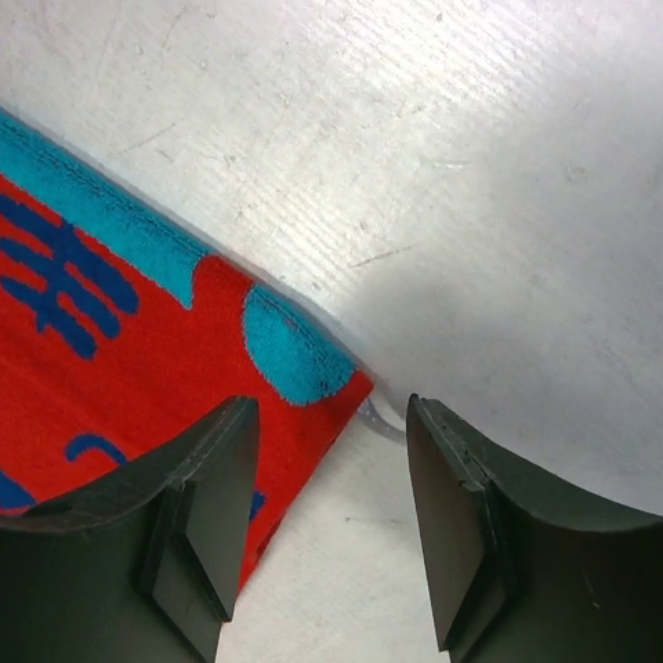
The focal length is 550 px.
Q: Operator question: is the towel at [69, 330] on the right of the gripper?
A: no
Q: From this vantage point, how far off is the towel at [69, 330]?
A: It's 21.5 centimeters away.
